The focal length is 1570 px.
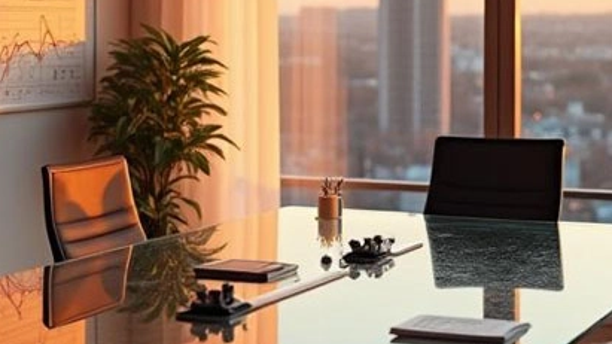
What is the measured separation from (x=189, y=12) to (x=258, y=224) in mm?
1908

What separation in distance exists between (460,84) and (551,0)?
55 cm

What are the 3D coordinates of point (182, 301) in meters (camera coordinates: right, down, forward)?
(-0.30, 0.32, 3.88)

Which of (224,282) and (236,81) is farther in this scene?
(236,81)

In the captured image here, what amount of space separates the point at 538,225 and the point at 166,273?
5.28ft

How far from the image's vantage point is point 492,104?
7026 mm

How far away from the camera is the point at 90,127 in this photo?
6.94m

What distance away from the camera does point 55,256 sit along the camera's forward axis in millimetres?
4912

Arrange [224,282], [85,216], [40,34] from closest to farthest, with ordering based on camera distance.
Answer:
[224,282]
[85,216]
[40,34]

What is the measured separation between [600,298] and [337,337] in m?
0.87

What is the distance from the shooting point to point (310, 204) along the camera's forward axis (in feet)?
24.4

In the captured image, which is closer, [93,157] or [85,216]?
[85,216]

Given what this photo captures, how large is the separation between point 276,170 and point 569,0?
1539mm

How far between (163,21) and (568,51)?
1.82m

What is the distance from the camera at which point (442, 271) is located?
4.37 m

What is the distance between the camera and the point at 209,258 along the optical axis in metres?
4.60

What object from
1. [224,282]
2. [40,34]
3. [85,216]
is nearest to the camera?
[224,282]

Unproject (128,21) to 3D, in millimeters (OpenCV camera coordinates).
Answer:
(-816, -693, 7248)

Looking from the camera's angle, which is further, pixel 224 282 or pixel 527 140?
pixel 527 140

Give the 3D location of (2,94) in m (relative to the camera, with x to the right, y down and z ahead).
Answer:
(-1.23, -0.31, 6.35)

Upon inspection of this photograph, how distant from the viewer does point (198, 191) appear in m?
7.13

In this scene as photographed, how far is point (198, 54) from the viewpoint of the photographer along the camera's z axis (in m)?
6.79

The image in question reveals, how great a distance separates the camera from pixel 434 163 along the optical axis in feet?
19.4
